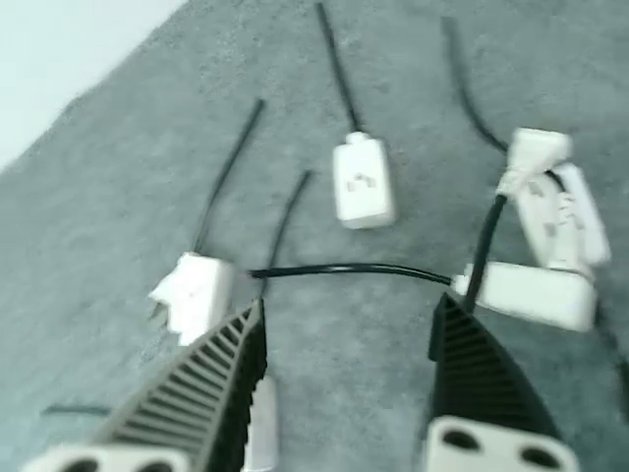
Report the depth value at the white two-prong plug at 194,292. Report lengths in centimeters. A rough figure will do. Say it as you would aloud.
Twenty-eight centimetres

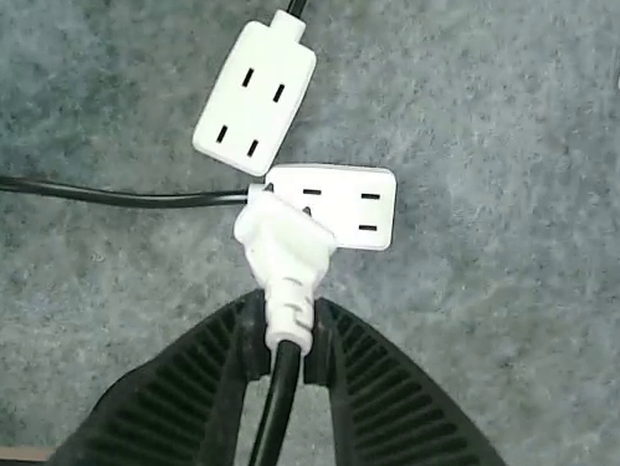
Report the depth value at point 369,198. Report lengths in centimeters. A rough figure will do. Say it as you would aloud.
Twenty-one centimetres

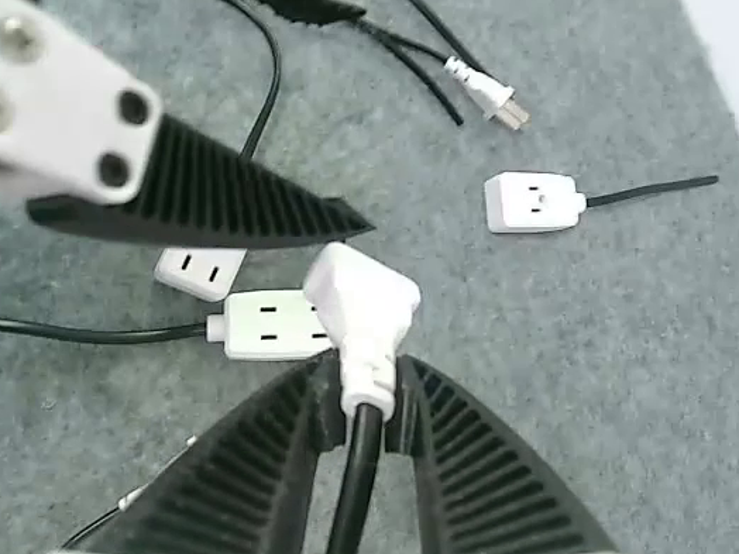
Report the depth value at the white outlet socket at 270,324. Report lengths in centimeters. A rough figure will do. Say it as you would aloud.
Twenty-seven centimetres

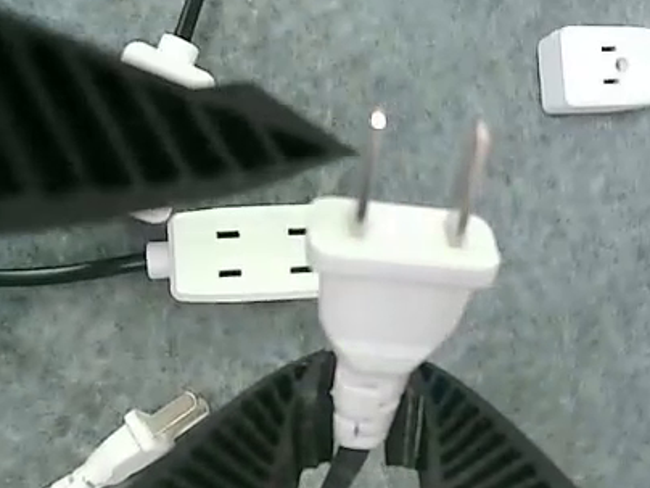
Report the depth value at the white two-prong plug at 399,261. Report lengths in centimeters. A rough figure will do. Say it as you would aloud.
Eight centimetres

